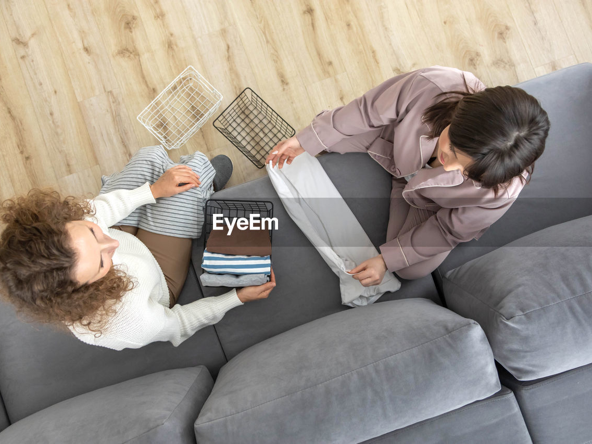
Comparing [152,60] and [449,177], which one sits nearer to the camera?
[449,177]

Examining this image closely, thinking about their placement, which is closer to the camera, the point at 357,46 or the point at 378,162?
the point at 378,162

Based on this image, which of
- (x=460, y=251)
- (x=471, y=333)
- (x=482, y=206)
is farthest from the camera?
(x=460, y=251)

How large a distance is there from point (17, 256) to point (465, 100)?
112 cm

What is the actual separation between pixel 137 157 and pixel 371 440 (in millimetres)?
1159

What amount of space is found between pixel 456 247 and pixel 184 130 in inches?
49.5

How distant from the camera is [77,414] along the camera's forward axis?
3.39 ft

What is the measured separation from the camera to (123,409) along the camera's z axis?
3.25 feet

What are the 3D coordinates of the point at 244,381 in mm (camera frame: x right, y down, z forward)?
(-131, 410, 1011)

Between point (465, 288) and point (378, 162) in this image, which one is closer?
point (465, 288)

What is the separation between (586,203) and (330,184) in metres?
0.86

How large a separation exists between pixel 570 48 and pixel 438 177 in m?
1.26

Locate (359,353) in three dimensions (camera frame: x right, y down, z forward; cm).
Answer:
(16, 32, 97)

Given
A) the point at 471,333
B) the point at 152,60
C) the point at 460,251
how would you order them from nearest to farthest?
1. the point at 471,333
2. the point at 460,251
3. the point at 152,60

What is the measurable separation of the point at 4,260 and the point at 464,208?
1.21m

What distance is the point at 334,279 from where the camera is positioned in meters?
1.35

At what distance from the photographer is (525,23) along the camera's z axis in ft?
5.93

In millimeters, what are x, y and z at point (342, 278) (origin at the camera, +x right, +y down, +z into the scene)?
(155, 188, 1317)

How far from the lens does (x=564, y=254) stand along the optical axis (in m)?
1.02

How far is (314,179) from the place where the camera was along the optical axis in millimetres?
1378

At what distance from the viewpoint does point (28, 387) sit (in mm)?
1250

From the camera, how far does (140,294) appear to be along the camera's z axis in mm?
1108

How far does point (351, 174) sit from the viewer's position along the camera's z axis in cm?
140
